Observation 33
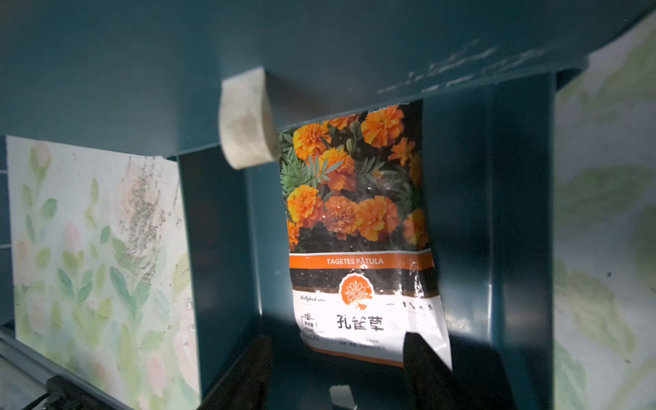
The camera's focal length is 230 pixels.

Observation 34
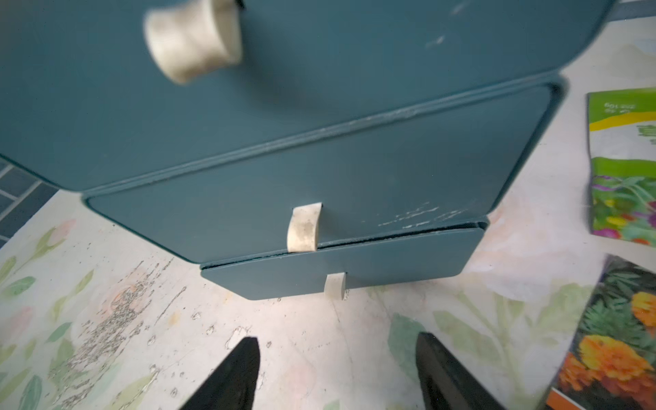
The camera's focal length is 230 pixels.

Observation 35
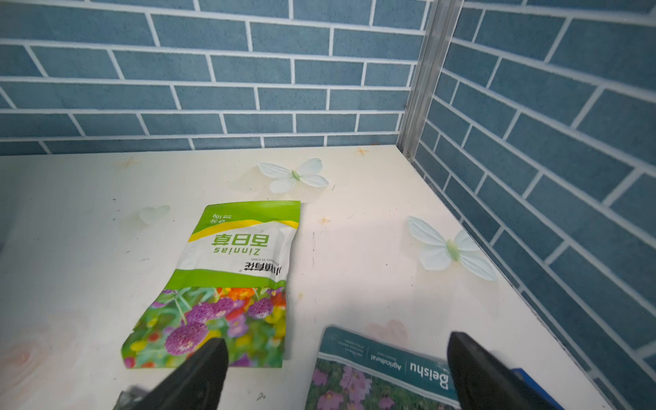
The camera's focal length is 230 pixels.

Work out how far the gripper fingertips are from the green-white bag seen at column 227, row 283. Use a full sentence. The straight-line distance between the gripper tips and the green-white bag seen at column 227, row 283 is 15.2 cm.
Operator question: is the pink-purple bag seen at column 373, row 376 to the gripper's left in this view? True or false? False.
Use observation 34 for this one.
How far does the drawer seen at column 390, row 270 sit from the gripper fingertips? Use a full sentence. From the end effector fingertips to the drawer seen at column 390, row 270 it is 8.6 cm.
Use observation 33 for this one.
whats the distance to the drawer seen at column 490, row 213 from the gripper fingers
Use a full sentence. From the end effector fingertips to the drawer seen at column 490, row 213 it is 11.7 cm.
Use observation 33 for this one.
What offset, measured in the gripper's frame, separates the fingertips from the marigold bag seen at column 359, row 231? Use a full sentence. Expressed in the hand's own frame, the displacement to the marigold bag seen at column 359, row 231 is 1.8 cm to the right, 0.7 cm up and 7.1 cm forward.
